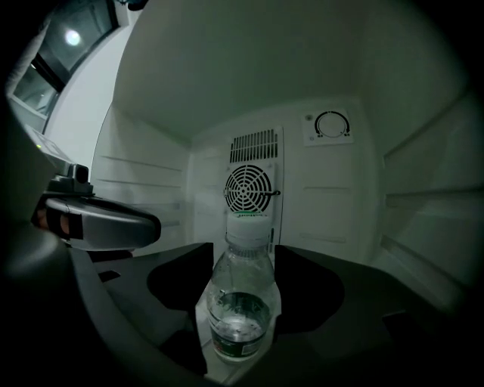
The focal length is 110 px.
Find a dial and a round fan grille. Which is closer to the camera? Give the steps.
Dial: at (330, 125), depth ≈ 11.4 cm
Round fan grille: at (252, 188), depth ≈ 15.3 cm
Depths: 11.4 < 15.3
Answer: dial
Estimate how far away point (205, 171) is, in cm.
22.2
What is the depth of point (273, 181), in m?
0.145
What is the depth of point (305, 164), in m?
0.130
